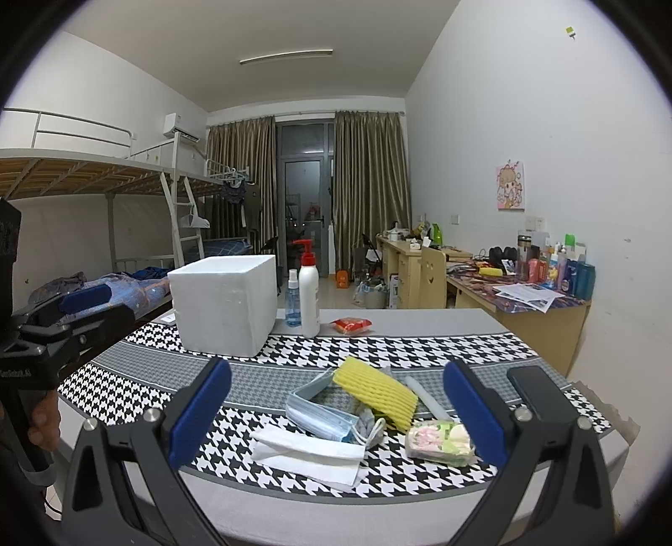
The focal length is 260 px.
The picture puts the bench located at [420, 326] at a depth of 0.58 m.
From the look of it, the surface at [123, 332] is 0.11 m from the camera.
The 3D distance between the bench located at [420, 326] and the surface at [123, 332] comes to 0.57 m.
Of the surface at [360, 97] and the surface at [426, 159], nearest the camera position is the surface at [426, 159].
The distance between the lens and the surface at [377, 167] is 3.66 m.
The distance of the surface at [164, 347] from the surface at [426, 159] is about 3.31 m.
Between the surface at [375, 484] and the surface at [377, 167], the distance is 4.06 m.
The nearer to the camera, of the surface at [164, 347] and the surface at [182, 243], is the surface at [164, 347].
